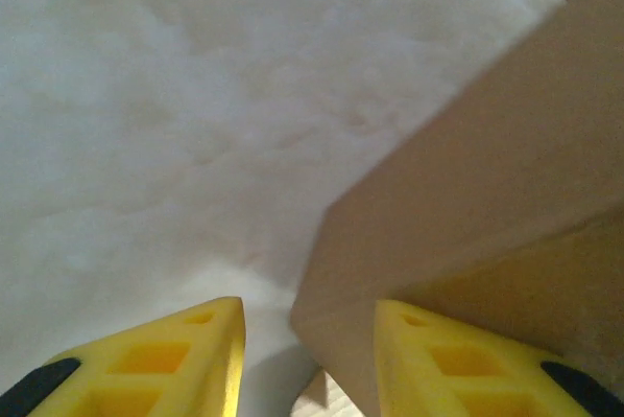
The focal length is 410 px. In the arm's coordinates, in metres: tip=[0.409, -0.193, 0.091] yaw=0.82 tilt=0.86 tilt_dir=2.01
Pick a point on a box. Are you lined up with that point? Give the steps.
Box: at (502, 223)
Spot straight below the gripper: (231, 314)
Error right in the image ≈ 0.017 m
Error up in the image ≈ 0.016 m
Image right, in the arm's axes = (cos(yaw), sin(yaw)) = (cos(0.82), sin(0.82)) = (0.682, 0.731)
Image up, in the arm's axes = (-sin(yaw), cos(yaw)) = (-0.731, 0.682)
Move = error right · image right + error up · image up = 0.017 · (0.682, 0.731) + 0.016 · (-0.731, 0.682) = (0.000, 0.023) m
Target = tip + move = (0.409, -0.193) + (0.000, 0.023) = (0.409, -0.170) m
Distance to move = √(0.000² + 0.023²) = 0.023 m
Lined up (within 0.02 m)? 0.023 ≥ 0.02, so no
